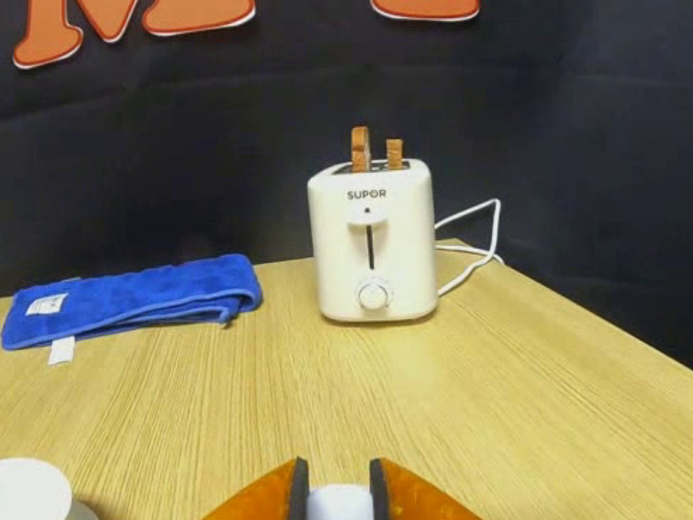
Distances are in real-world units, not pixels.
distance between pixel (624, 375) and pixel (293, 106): 543 mm
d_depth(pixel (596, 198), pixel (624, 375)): 322 mm
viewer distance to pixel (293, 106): 591 mm
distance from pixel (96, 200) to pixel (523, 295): 601 mm
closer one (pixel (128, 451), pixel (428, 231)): pixel (128, 451)
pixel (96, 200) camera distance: 587 mm
